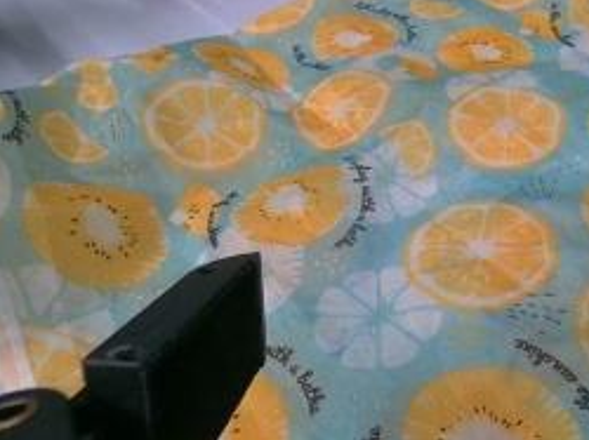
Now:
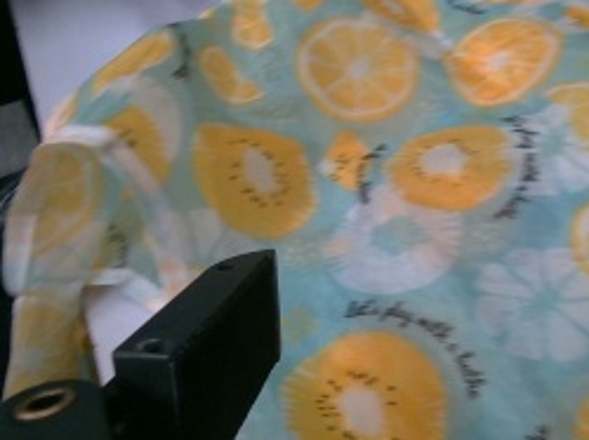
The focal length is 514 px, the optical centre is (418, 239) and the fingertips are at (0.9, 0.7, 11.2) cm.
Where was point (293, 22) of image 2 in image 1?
[138, 84]
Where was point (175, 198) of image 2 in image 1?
[3, 256]
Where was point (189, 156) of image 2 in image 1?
[19, 214]
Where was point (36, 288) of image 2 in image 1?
out of view
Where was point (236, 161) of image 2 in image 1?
[76, 216]
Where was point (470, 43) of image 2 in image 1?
[316, 95]
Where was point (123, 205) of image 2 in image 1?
out of view
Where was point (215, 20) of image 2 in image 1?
[58, 86]
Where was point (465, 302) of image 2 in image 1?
[305, 325]
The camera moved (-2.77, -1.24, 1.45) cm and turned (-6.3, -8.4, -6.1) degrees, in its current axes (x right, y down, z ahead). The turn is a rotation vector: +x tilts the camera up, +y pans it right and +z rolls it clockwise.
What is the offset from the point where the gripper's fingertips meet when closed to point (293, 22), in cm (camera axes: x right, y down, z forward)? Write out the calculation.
Same point in image 1: (138, 84)
Lens distortion: small
Corrected for the turn = (138, 84) rotated by (6.3, 8.4, 6.1) degrees = (240, 7)
Shift in x = 240 - 293 = -53 px
Pixels from centre = 240 - 418 = -178 px
Depth = (focal length × move right - pixels from centre × move ahead) / shift = (514 × (-2.77) - (-178) × 1.45) / (-53) = (-1423.78 - (-258.1)) / (-53) = -1165.68 / (-53) = 22.0 cm
Right of the camera = (x - centre x) × depth / focal length = (293 - 418) × 22.0 / 514 = -5.4 cm
Down from the camera = (y - centre y) × depth / focal length = (22 - 239) × 22.0 / 514 = -9.3 cm
From the fingertips = (right, down, depth) - fingertips = (-5.4, -9.3, 22.0) - (0.9, 0.7, 11.2) = (-6.3, -10.0, 10.8) cm
Would the fingertips close on that exact spot? no
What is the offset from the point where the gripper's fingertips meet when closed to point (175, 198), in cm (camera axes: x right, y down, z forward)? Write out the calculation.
Same point in image 1: (3, 256)
Lens distortion: small
Corrected for the turn = (3, 256) rotated by (6.3, 8.4, 6.1) degrees = (116, 164)
Shift in x = 116 - 175 = -59 px
Pixels from centre = 116 - 418 = -302 px
Depth = (focal length × move right - pixels from centre × move ahead) / shift = (514 × (-2.77) - (-302) × 1.45) / (-59) = (-1423.78 - (-437.9)) / (-59) = -985.88 / (-59) = 16.7 cm
Right of the camera = (x - centre x) × depth / focal length = (175 - 418) × 16.7 / 514 = -7.9 cm
Down from the camera = (y - centre y) × depth / focal length = (198 - 239) × 16.7 / 514 = -1.3 cm
From the fingertips = (right, down, depth) - fingertips = (-7.9, -1.3, 16.7) - (0.9, 0.7, 11.2) = (-8.8, -2.0, 5.5) cm
Would the fingertips close on that exact spot? no
